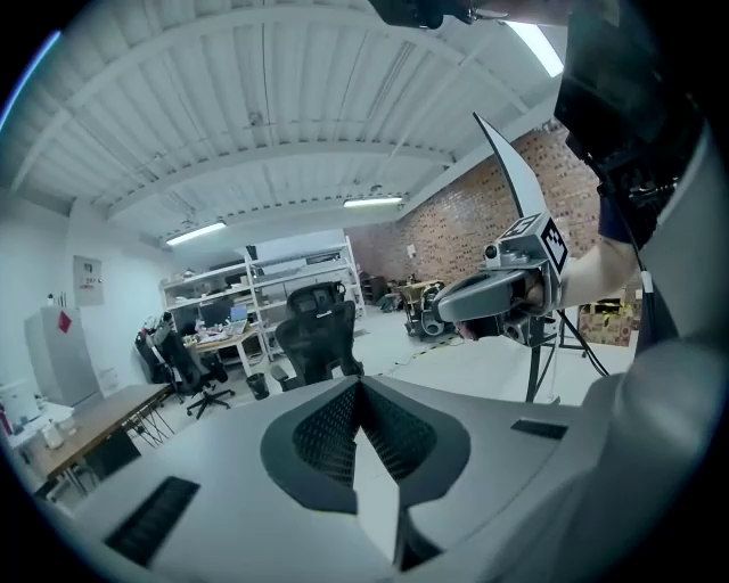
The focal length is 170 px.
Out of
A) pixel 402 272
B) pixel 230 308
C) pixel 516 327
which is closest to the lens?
pixel 516 327

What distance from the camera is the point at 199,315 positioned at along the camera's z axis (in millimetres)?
2396

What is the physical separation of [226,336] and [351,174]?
10.597 feet

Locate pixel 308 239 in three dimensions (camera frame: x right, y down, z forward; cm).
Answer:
(-145.8, -130.6, 480.7)

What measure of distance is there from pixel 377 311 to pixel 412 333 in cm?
244.7

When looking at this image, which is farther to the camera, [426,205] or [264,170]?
[426,205]

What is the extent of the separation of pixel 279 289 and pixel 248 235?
56.73 inches

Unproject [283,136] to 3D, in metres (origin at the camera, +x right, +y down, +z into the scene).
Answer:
(-0.861, -1.706, 1.507)

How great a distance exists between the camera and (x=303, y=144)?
1.71 m

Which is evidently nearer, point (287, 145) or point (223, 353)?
point (287, 145)

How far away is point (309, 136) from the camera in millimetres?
1628

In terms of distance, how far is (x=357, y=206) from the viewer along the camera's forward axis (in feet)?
12.55

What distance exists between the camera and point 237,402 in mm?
1605

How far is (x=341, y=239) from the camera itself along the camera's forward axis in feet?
16.37

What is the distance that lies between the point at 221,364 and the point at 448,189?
441.1 centimetres

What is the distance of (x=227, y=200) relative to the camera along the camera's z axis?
2.32 meters

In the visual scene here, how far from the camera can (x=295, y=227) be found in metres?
3.48
